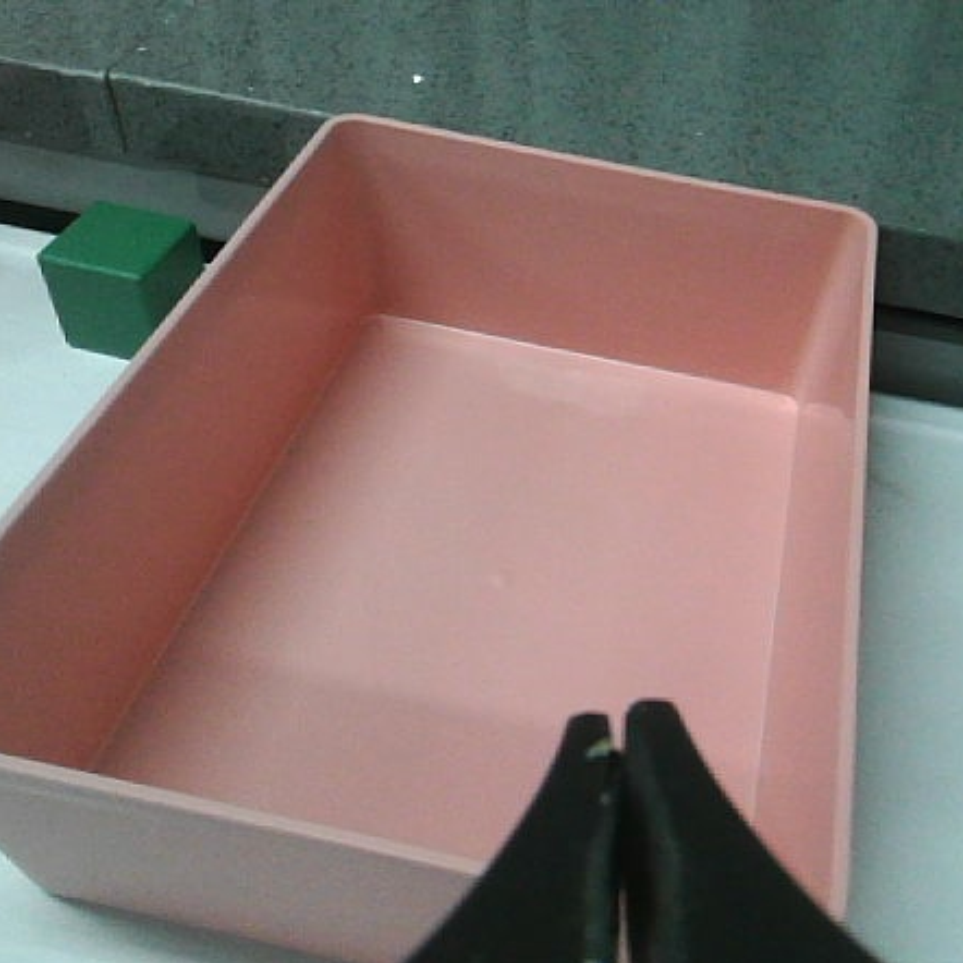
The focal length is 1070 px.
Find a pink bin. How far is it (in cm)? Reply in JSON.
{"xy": [482, 456], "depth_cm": 47.4}
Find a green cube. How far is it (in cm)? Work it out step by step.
Position in the image: (125, 262)
Endpoints: (64, 332), (160, 214)
Span in pixels = √((160 − 64)² + (332 − 214)²) = 152 px
True span ≈ 6.9 cm
Distance = focal length × true span / span in pixels = 1070 × 6.9 / 152 = 48.6 cm
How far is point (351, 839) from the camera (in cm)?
24.8
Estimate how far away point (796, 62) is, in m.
0.574
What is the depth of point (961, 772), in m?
0.394
